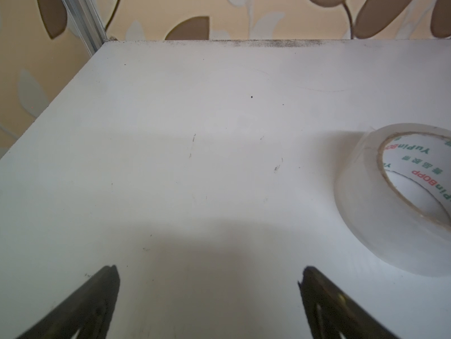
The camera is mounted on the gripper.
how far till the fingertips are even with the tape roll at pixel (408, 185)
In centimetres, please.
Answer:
8 cm
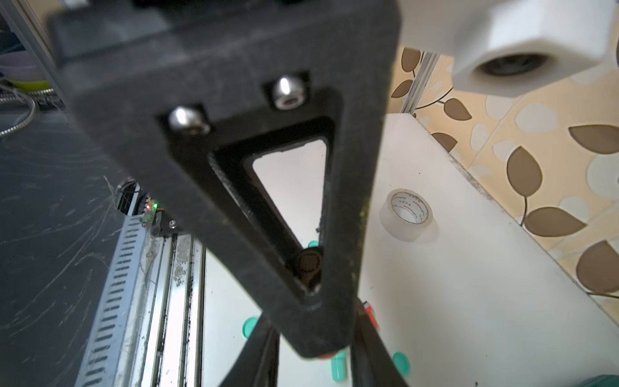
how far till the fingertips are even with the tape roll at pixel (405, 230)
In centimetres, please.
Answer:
30 cm
